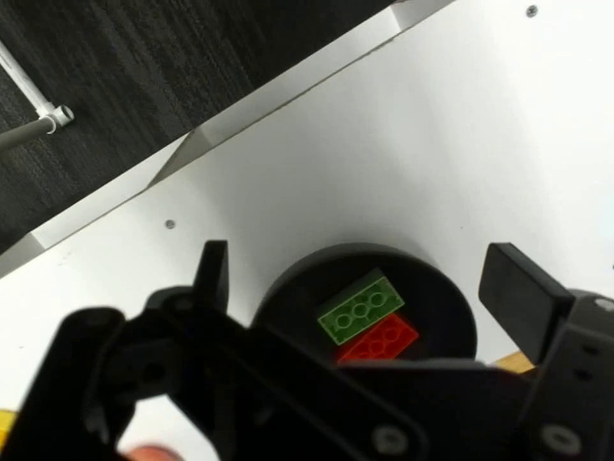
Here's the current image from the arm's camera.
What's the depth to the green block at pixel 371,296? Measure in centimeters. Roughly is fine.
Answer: 38
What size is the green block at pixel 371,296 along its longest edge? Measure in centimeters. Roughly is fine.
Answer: 7
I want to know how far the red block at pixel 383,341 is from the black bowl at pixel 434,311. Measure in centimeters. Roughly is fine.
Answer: 5
